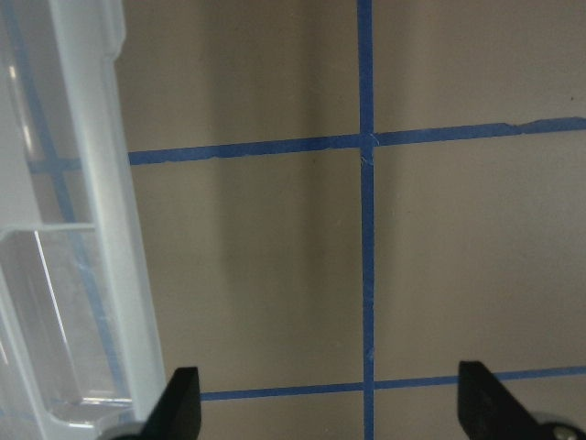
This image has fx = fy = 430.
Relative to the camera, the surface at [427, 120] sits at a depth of 0.32 metres.
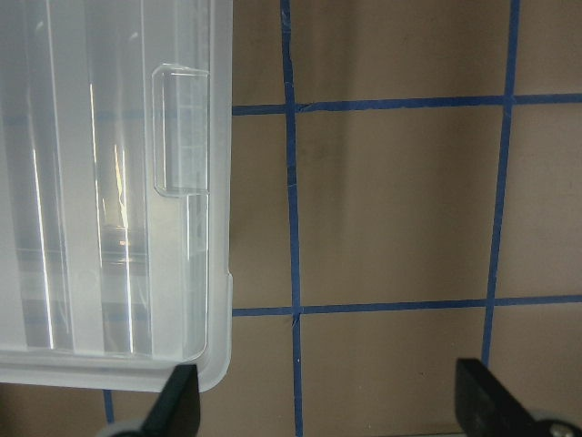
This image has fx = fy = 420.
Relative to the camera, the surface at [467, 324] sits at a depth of 0.53 metres.
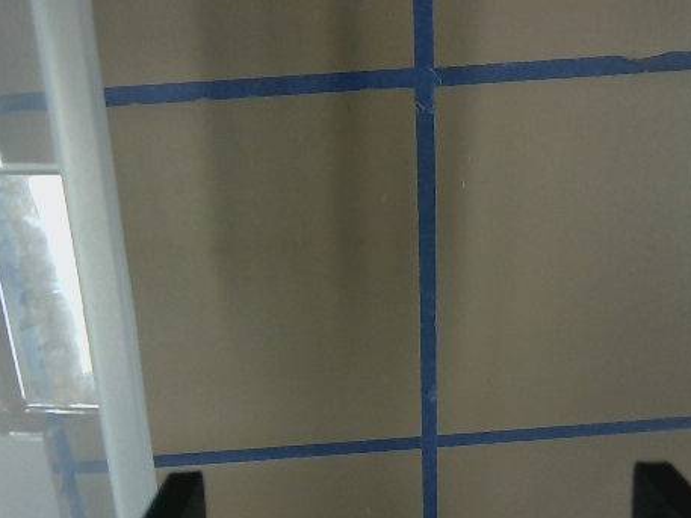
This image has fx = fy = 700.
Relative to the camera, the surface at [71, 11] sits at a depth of 0.16 metres.
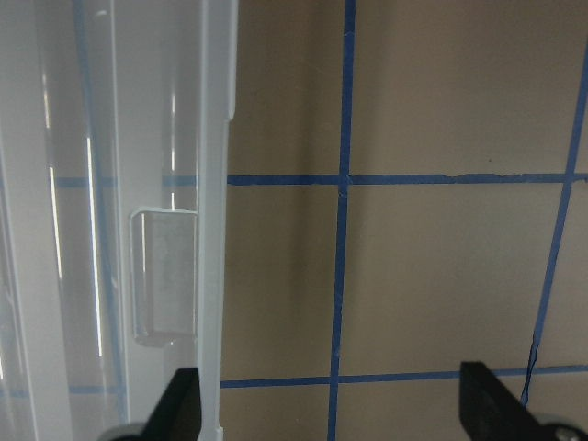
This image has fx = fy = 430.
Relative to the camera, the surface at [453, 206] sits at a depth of 0.45 metres.
